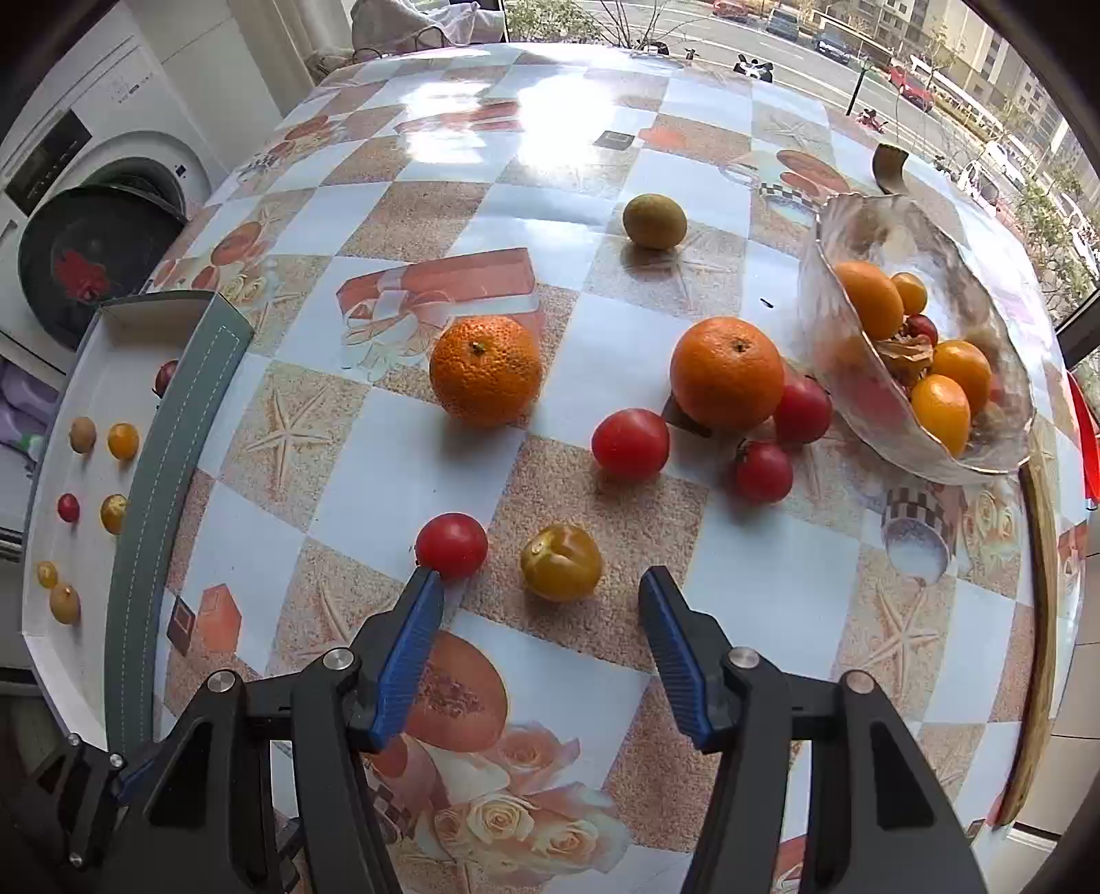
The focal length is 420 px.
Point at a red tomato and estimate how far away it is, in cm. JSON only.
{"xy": [632, 439], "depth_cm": 12.3}
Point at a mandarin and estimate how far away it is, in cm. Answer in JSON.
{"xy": [487, 367], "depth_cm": 12.3}
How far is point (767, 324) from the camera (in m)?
0.15
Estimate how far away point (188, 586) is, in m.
0.14
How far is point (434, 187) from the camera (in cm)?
19.2
